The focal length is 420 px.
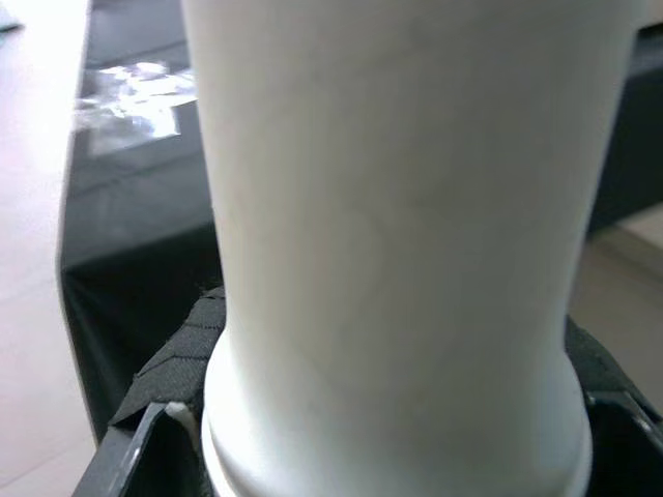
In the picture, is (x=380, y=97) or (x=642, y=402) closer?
(x=380, y=97)

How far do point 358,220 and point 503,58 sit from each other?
0.020m

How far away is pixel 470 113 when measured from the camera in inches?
1.60

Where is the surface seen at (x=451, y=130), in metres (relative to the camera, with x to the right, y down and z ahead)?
(0.011, -0.011, 0.041)

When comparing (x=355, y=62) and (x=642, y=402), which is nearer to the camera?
(x=355, y=62)

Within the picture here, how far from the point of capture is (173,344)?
0.241 ft

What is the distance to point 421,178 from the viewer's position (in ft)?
0.140

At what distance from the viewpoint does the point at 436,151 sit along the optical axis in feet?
0.137

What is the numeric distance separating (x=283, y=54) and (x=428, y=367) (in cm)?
3.9

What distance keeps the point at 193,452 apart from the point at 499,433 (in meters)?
0.044

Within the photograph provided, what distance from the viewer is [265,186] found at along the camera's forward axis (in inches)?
1.94

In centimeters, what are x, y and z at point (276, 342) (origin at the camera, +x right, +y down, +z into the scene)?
(-0.8, 1.3, 5.6)

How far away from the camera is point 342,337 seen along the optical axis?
5.1 centimetres

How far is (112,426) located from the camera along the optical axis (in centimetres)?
6.3

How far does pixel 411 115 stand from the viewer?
0.041 metres

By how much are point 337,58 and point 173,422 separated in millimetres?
54

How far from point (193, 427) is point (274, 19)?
5.5 centimetres

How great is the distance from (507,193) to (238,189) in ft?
0.104

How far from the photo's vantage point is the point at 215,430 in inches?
2.43

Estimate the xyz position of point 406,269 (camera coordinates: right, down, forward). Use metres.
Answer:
(0.008, 0.003, 0.046)
